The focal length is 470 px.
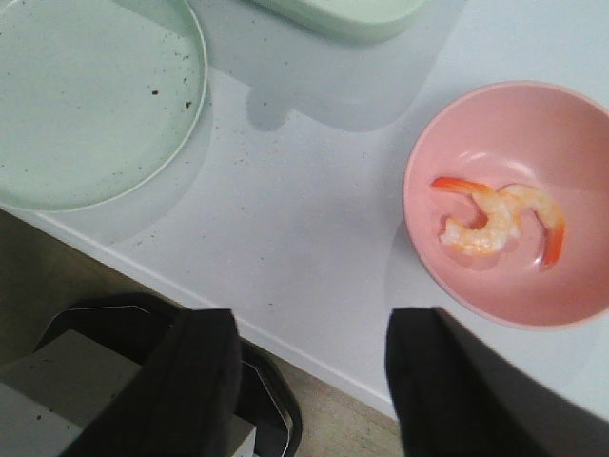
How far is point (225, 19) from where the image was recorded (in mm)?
335

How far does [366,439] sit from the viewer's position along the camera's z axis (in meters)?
1.038

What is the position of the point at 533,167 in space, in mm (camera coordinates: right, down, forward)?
(148, -32, 302)

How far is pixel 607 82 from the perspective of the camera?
0.326 m

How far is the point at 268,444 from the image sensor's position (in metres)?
0.873

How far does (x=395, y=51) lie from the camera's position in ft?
1.087

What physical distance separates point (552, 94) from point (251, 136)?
0.605 ft

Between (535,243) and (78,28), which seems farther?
(78,28)

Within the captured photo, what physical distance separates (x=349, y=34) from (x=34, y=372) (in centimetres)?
70.3

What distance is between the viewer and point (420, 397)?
0.270ft

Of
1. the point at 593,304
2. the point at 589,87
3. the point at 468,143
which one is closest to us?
the point at 593,304

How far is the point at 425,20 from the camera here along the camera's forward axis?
335 mm

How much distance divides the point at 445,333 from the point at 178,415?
5.5 cm

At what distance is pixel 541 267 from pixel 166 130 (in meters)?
0.256

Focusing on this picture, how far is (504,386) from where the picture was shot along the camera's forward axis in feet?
0.252

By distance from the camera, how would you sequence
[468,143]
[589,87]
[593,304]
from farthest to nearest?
1. [589,87]
2. [468,143]
3. [593,304]

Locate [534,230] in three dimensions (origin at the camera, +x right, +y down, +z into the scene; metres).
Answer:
(0.148, 0.008, 0.299)

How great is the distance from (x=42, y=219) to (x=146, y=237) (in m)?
0.068

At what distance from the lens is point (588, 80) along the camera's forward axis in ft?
1.070

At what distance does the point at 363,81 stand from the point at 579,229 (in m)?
0.167

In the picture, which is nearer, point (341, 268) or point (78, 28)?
point (341, 268)

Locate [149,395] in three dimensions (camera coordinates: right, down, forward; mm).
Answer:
(-26, 30, 81)
